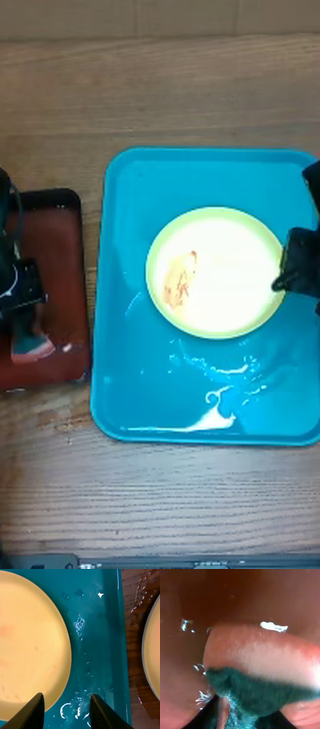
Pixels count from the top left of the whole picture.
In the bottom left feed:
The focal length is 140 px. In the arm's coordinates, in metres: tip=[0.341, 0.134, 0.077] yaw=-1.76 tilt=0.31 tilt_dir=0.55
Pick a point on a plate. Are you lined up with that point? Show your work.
Plate: at (3, 640)
Going straight down, the gripper lands at: (81, 663)
Error right in the picture ≈ -0.102 m
Error up in the picture ≈ 0.024 m
Picture right, in the arm's axes = (cos(yaw), sin(yaw)) = (cos(-1.76), sin(-1.76)) = (-0.188, -0.982)
Picture up, in the arm's axes = (-sin(yaw), cos(yaw)) = (0.982, -0.188)
Move = error right · picture right + error up · picture up = -0.102 · (-0.188, -0.982) + 0.024 · (0.982, -0.188) = (0.043, 0.096) m
Target = tip + move = (0.341, 0.134) + (0.043, 0.096) = (0.384, 0.230) m
Length of the move = √(0.043² + 0.096²) = 0.105 m
Lined up (within 0.02 m)? 0.105 ≥ 0.02, so no
